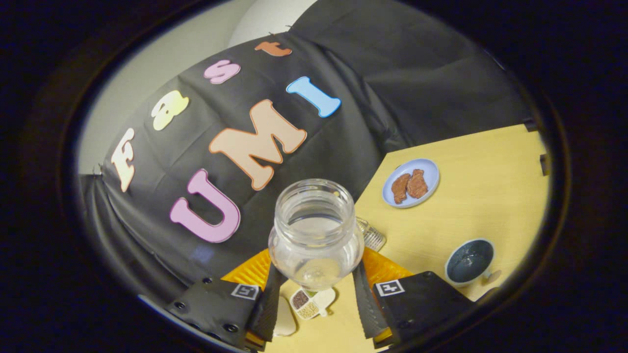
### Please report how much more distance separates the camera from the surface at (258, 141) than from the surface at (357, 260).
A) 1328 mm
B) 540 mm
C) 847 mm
B) 540 mm

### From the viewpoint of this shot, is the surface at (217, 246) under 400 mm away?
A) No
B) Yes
A) No

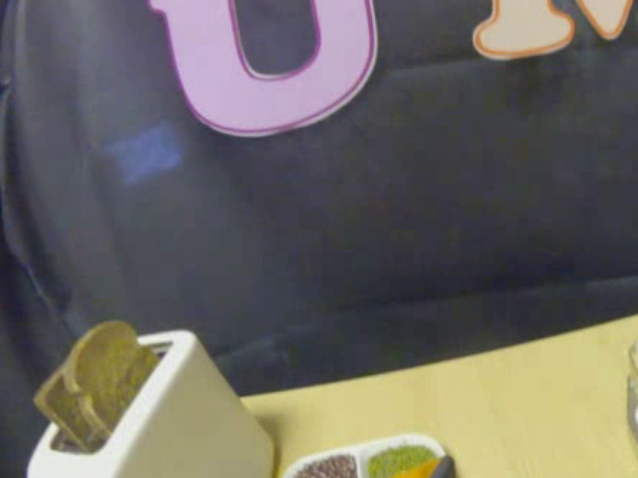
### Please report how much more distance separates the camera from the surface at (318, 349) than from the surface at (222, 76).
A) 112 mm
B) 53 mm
A) 112 mm

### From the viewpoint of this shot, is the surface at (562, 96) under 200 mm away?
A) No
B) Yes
A) No

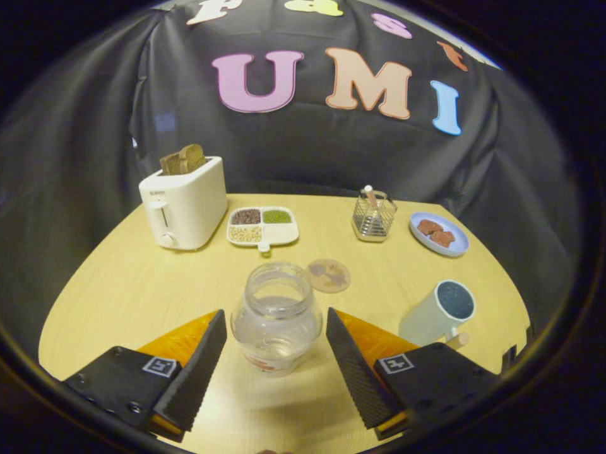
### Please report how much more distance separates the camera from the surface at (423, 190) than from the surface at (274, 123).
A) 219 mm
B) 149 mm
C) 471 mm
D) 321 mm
A) 219 mm

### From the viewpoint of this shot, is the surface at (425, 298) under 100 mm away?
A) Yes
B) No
B) No

